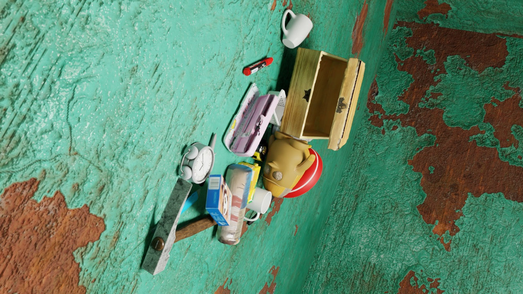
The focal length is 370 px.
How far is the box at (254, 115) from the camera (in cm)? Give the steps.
Edge pixels: (270, 93), (237, 155)
Actual size across the view ≈ 19.3 cm
Size in the image = √((270 - 237)² + (155 - 93)²) = 70 px
Depth = focal length · actual size / size in the image = 370 · 19.3 / 70 = 102.0 cm
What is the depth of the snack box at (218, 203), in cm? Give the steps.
Edge pixels: (221, 174), (217, 223)
Actual size across the view ≈ 12.3 cm
Size in the image = √((221 - 217)² + (223 - 174)²) = 49 px
Depth = focal length · actual size / size in the image = 370 · 12.3 / 49 = 92.9 cm
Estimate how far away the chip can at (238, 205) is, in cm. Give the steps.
Edge pixels: (240, 164), (227, 244)
Actual size across the view ≈ 23.5 cm
Size in the image = √((240 - 227)² + (244 - 164)²) = 81 px
Depth = focal length · actual size / size in the image = 370 · 23.5 / 81 = 107.3 cm
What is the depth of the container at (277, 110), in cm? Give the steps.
Edge pixels: (276, 91), (278, 127)
Actual size across the view ≈ 11.7 cm
Size in the image = √((278 - 276)² + (127 - 91)²) = 36 px
Depth = focal length · actual size / size in the image = 370 · 11.7 / 36 = 120.2 cm
